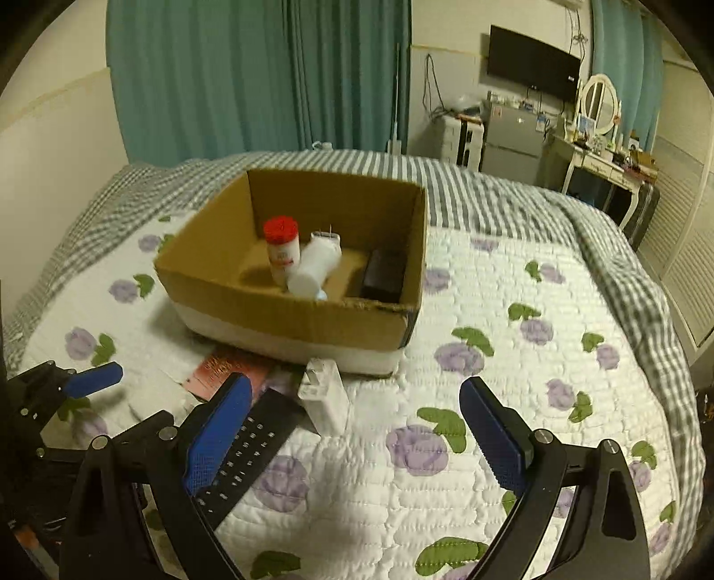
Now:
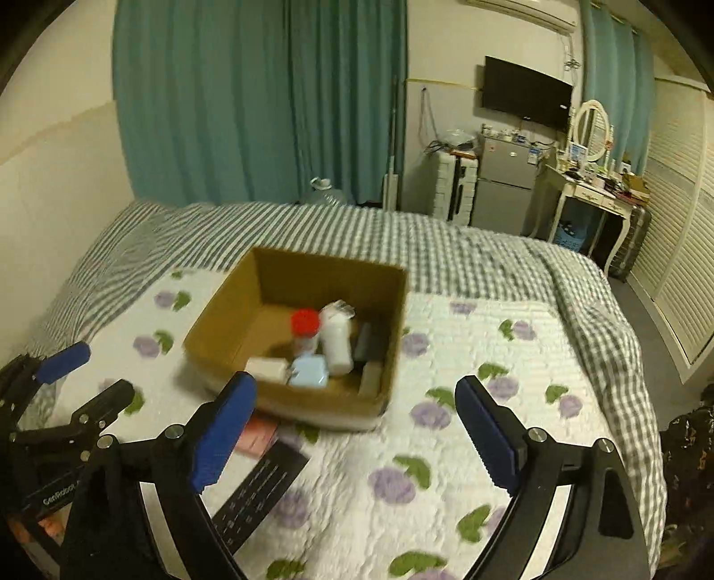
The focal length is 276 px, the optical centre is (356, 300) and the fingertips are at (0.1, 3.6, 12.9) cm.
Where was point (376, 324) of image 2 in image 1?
[389, 251]
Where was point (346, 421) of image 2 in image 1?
[355, 362]
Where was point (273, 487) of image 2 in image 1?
[256, 452]
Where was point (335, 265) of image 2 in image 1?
[340, 185]
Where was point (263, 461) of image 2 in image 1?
[247, 420]
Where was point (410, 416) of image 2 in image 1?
[434, 359]
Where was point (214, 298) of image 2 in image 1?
[198, 215]
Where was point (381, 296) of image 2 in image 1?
[394, 220]
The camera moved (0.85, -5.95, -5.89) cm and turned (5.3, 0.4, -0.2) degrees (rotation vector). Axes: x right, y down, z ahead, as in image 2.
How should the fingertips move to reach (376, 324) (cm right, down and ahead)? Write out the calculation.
Same point in image 1: (389, 251)
Lens distortion: small
Corrected for the turn = (389, 251) rotated by (-5.3, -0.4, 0.2) degrees = (387, 277)
Parallax in y = 277 − 324 = -47 px
Pixels from centre = 277 − 300 = -23 px
Depth = (focal length × move down − pixels from centre × move ahead) / parallax = (276 × (-5.95) − (-23) × (-5.89)) / (-47) = (-1642.2 − 135.47) / (-47) = -1777.67 / (-47) = 37.8 cm
Right of the camera = (x − centre x) × depth / focal length = (376 − 356) × 37.8 / 276 = 2.7 cm
Down from the camera = (y − centre y) × depth / focal length = (324 − 300) × 37.8 / 276 = 3.3 cm
Offset = (right, down, depth) − fingertips = (2.7, 3.3, 37.8) − (0.1, 3.6, 12.9) = (2.6, -0.3, 24.9) cm
Between the fingers? no
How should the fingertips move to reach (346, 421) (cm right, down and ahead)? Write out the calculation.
Same point in image 1: (355, 362)
Lens distortion: too large to triangulate
Estimated depth ≈ 26.7 cm
Right of the camera ≈ -1.1 cm
Down from the camera ≈ 12.7 cm
Offset = (right, down, depth) − fingertips = (-1.1, 12.7, 26.7) − (0.1, 3.6, 12.9) = (-1.2, 9.1, 13.8) cm
Between the fingers? no
